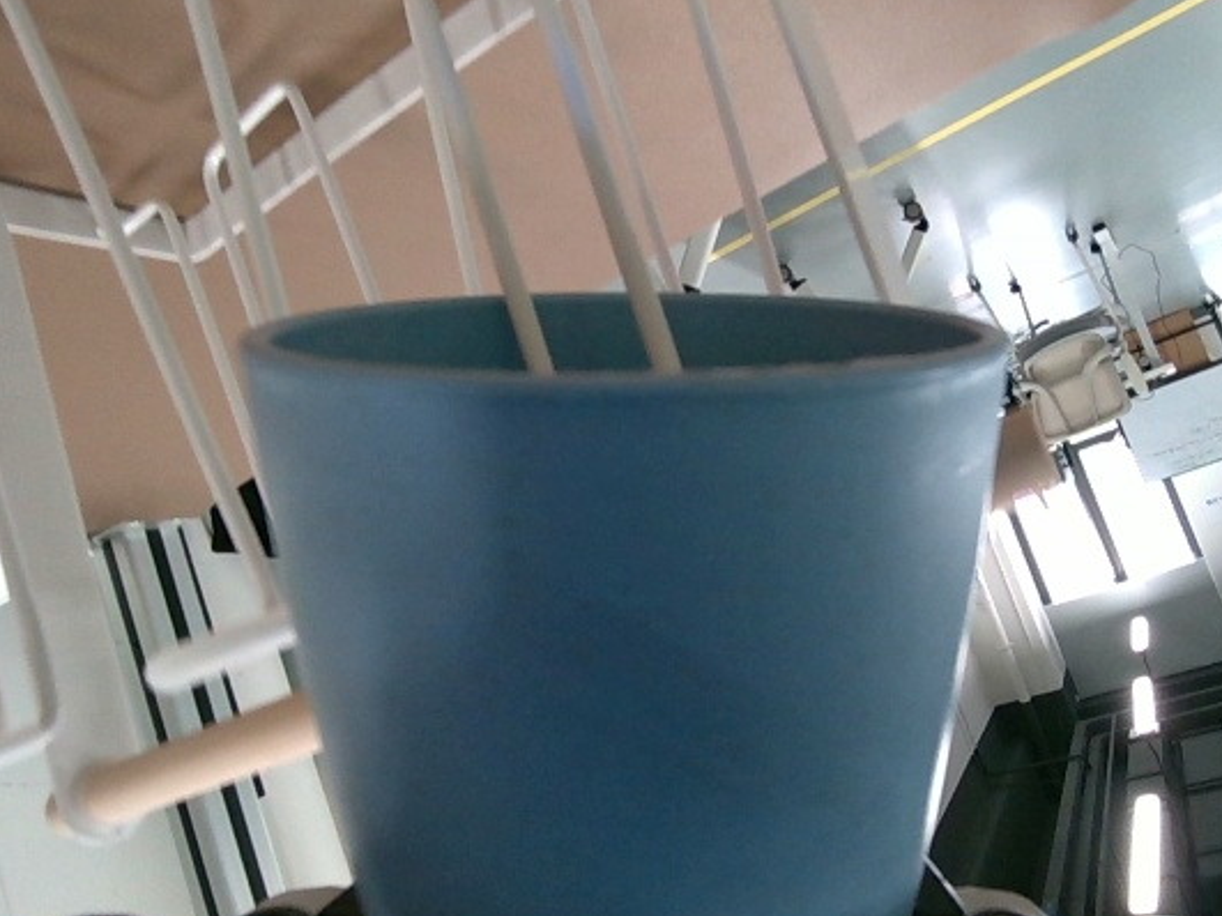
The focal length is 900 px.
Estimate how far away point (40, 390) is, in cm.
24.0
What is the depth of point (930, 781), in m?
0.090
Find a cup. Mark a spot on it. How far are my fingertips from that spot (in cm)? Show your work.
Where the fingertips would meet: at (669, 819), depth ≈ 16.4 cm
Cup: at (627, 654), depth ≈ 6.8 cm
Ahead = object depth - fingertip depth = 6.8 - 16.4 = -9.6 cm
Right of the fingertips ≈ 0.3 cm
Down from the fingertips ≈ -4.9 cm
Total distance = √(ahead² + right² + down²) = √((-9.6)² + 0.3² + (-4.9)²) = 10.8 cm
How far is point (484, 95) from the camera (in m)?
0.291
